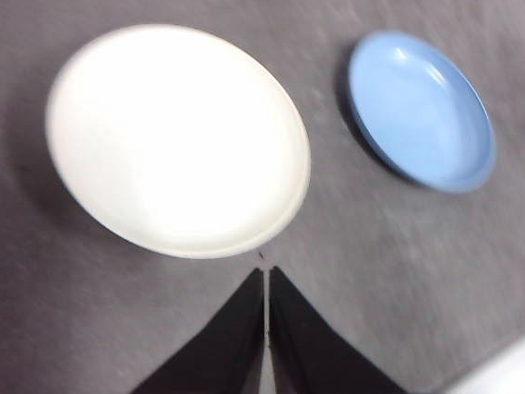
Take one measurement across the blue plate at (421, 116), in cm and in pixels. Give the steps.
True size ≈ 20.4 cm
Edge pixels: (355, 48), (486, 179)
Apparent size = √((486 - 355)² + (179 - 48)²) = 185 px
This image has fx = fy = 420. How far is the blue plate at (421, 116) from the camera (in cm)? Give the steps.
Distance from the camera = focal length · true size / apparent size = 420 · 20.4 / 185 = 46.3 cm
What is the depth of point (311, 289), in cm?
34.6
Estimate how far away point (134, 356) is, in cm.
27.1
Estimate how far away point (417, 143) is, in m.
0.472
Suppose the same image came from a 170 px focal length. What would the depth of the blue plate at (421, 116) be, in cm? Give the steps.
Distance from the camera = focal length · true size / apparent size = 170 · 20.4 / 185 = 18.7 cm
